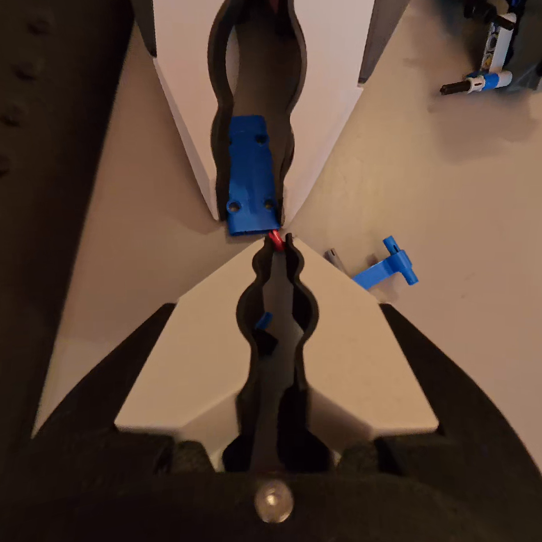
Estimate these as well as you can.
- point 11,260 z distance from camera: 5.0in
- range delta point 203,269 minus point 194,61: 1.4in
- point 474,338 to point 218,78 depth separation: 1.3in
